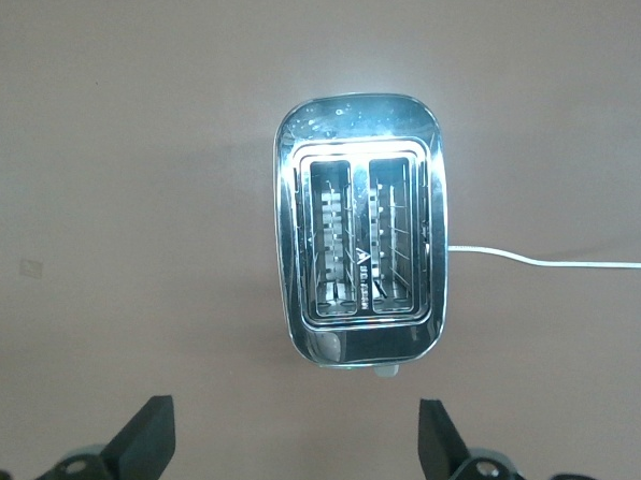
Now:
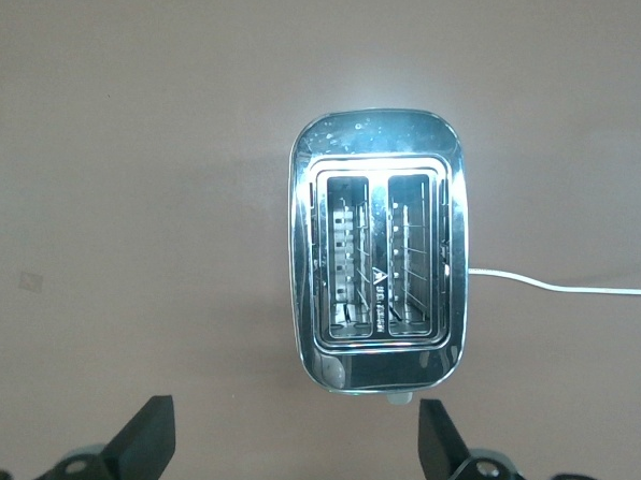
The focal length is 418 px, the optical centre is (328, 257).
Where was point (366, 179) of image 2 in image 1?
[348, 163]
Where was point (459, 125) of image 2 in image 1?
[443, 105]
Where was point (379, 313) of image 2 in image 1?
[363, 291]
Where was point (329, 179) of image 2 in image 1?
[312, 164]
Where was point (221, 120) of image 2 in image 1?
[208, 105]
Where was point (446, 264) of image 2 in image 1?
[427, 243]
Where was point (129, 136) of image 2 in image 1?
[119, 124]
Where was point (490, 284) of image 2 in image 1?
[475, 260]
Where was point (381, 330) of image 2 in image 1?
[365, 307]
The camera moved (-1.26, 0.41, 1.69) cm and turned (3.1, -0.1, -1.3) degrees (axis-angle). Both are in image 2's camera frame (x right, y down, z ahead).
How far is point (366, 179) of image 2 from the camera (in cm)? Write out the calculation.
Same point in image 1: (348, 163)
Lens distortion: small
With the camera's turn undone = (348, 163) rotated by (-3.1, 0.1, 1.3) degrees = (350, 187)
Shift in x = 350 - 366 = -16 px
Pixels from centre = 350 - 328 = 22 px
Depth = (focal length * move right - pixels from centre * move ahead) / shift = (418 * (-1.26) - 22 * 1.69) / (-16) = (-526.68 - 37.18) / (-16) = -563.86 / (-16) = 35.2 cm
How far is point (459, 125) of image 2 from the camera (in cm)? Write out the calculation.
Same point in image 1: (443, 105)
Lens distortion: small
With the camera's turn undone = (443, 105) rotated by (-3.1, 0.1, 1.3) degrees = (445, 133)
Shift in x = 445 - 459 = -14 px
Pixels from centre = 445 - 328 = 117 px
Depth = (focal length * move right - pixels from centre * move ahead) / shift = (418 * (-1.26) - 117 * 1.69) / (-14) = (-526.68 - 197.73) / (-14) = -724.41 / (-14) = 51.7 cm
